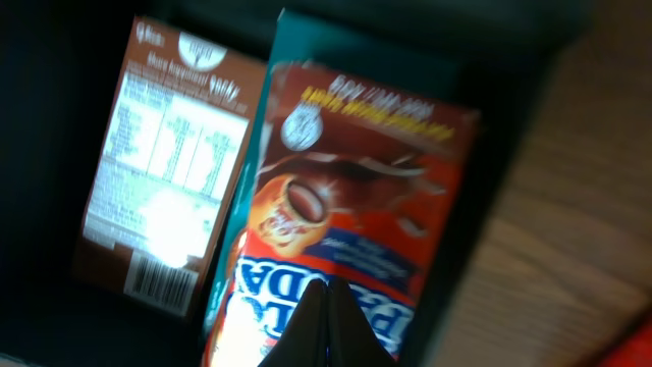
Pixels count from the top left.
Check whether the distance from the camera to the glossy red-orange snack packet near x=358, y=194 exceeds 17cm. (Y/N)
N
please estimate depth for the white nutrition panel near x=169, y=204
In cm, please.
Estimated at 18.7cm.
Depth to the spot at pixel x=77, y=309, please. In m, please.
It's roughly 0.175m from the lens.
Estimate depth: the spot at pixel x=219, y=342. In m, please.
The camera is 0.108m from the spot at pixel x=219, y=342.
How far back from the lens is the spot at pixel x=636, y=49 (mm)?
Maybe 163mm.
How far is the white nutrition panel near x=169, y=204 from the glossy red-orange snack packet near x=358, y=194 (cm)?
Roughly 13.4cm.
